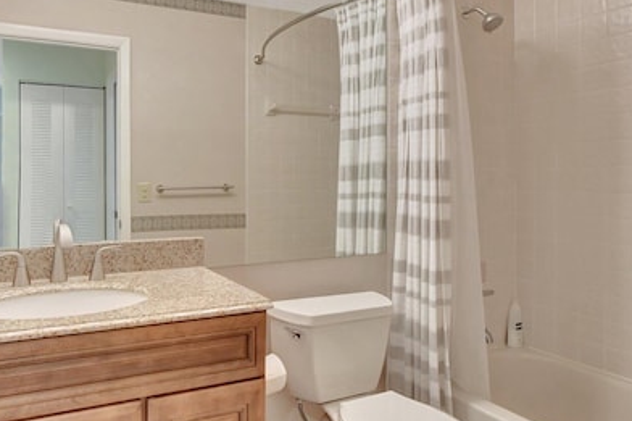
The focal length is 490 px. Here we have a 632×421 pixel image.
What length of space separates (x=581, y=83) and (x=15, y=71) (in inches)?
90.2

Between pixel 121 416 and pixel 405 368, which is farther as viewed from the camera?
pixel 405 368

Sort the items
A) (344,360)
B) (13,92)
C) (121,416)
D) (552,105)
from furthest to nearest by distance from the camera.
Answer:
1. (552,105)
2. (344,360)
3. (13,92)
4. (121,416)

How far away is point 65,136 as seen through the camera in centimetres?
148

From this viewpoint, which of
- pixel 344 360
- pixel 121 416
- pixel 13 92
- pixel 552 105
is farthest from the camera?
pixel 552 105

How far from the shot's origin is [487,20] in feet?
6.83

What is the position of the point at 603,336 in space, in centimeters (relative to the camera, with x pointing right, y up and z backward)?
(122, -53, -226)

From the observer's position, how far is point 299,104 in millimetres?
1954

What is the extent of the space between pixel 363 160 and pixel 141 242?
3.23ft

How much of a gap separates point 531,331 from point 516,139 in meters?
0.96

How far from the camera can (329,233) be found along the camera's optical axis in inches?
81.1

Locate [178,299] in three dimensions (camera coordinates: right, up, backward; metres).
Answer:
(-0.36, -0.23, -1.25)

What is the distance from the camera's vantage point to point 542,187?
2.48 m

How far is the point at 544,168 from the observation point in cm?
247

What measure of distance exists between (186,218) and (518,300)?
177cm

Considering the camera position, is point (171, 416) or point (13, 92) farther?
point (13, 92)

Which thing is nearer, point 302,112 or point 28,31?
point 28,31

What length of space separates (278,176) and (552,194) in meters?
1.37

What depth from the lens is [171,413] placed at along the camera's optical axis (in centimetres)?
112

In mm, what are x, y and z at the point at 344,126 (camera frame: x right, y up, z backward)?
(112, 354, -2073)

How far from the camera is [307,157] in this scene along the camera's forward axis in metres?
1.99

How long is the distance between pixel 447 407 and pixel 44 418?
4.66 feet

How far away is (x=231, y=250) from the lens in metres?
1.80
